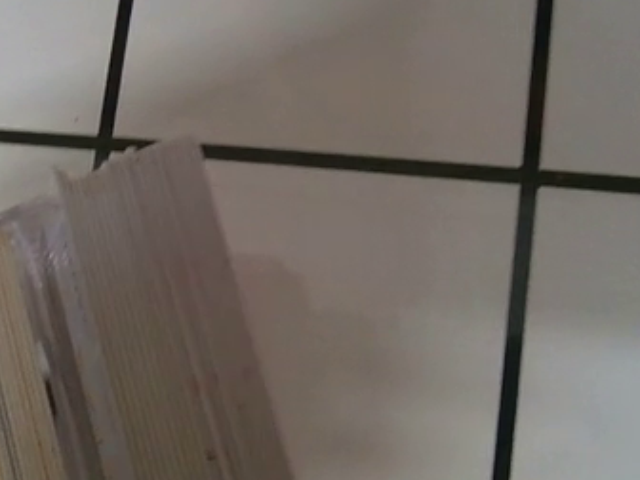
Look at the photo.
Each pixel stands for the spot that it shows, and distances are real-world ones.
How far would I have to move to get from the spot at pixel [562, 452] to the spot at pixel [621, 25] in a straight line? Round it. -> Approximately 4 inches.
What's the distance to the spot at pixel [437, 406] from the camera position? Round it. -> Somewhere near 7 inches.
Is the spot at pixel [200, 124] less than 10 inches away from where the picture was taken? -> yes
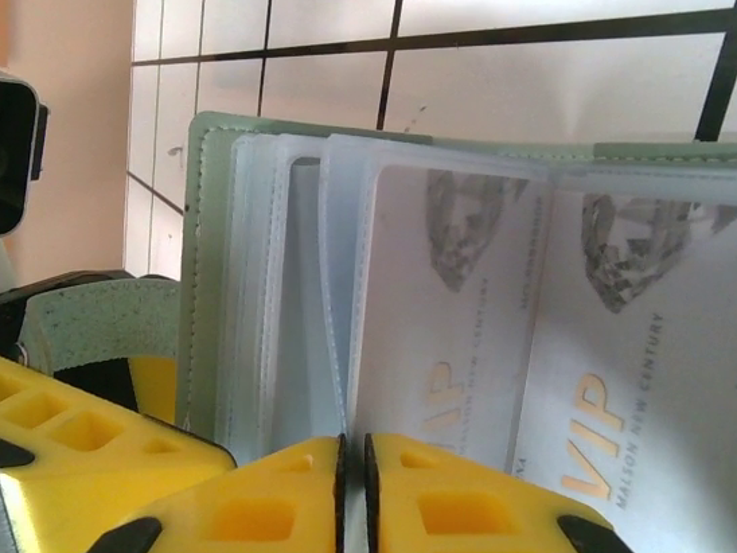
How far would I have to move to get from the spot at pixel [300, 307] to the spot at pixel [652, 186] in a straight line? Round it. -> Approximately 3 inches.
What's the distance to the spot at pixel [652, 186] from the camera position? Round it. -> Somewhere near 4 inches.
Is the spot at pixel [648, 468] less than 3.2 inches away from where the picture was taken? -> no
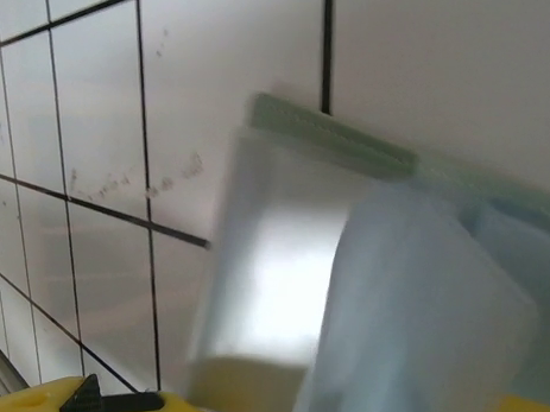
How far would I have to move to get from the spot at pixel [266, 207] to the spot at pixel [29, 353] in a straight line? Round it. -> Approximately 14 inches.
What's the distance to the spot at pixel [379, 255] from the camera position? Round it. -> Somewhere near 5 inches.
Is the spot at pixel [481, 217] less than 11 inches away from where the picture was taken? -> yes
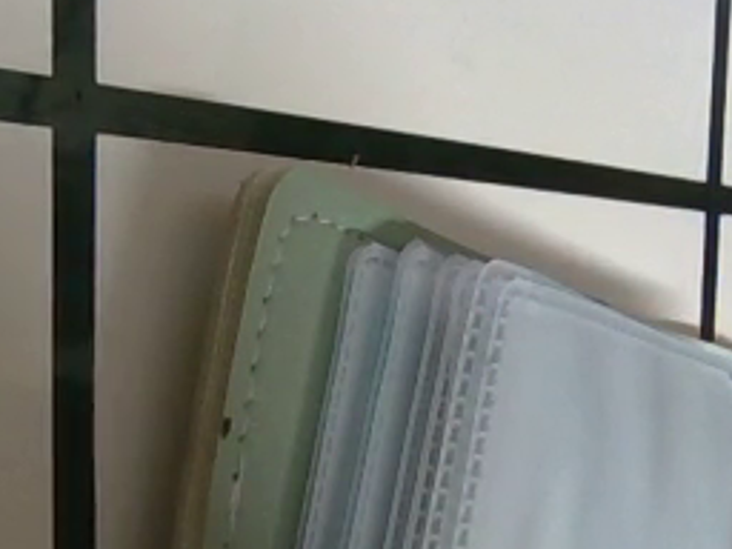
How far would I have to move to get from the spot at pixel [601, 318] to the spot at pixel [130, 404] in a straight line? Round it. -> Approximately 2 inches.
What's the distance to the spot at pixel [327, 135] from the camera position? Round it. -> Somewhere near 4 inches.
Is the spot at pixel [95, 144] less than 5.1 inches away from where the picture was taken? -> yes
